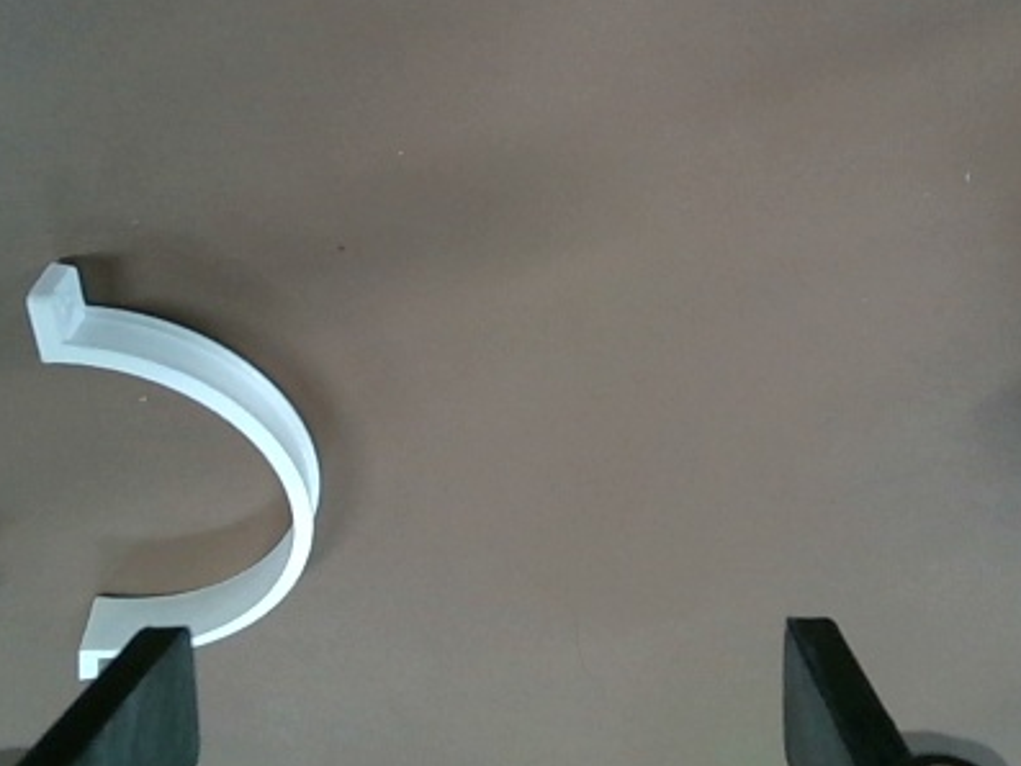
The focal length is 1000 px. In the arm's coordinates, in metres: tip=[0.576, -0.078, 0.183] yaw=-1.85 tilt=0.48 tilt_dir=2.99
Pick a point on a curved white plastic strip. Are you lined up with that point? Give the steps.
Curved white plastic strip: pixel (119, 340)
Where the gripper would land: (484, 148)
Error right in the image ≈ -0.127 m
Error up in the image ≈ -0.057 m
Image right, in the arm's axes = (cos(yaw), sin(yaw)) = (cos(-1.85), sin(-1.85)) = (-0.276, -0.961)
Image up, in the arm's axes = (-sin(yaw), cos(yaw)) = (0.961, -0.276)
Move = error right × image right + error up × image up = -0.127 × (-0.276, -0.961) + (-0.057) × (0.961, -0.276) = (-0.020, 0.138) m
New position = tip + move = (0.576, -0.078) + (-0.020, 0.138) = (0.556, 0.060) m
Length of the move = √((-0.020)² + 0.138²) = 0.139 m
Lined up (within 0.02 m)? 0.139 ≥ 0.02, so no
